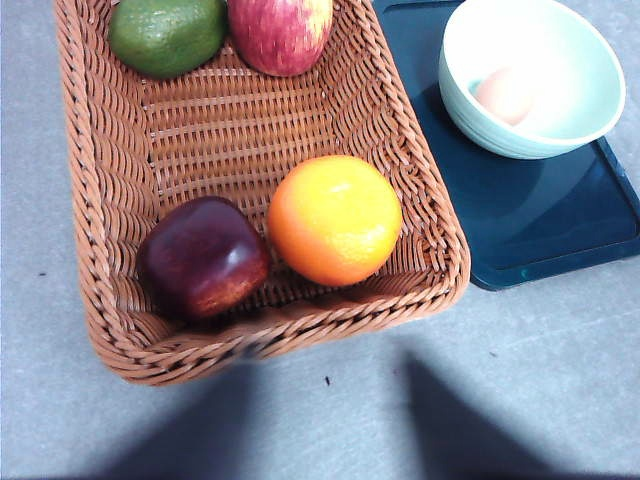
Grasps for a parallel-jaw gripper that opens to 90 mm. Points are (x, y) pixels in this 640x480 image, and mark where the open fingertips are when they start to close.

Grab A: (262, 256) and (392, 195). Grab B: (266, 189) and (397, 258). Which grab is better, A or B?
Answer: B

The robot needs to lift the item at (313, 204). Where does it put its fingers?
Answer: [[261, 192], [400, 256]]

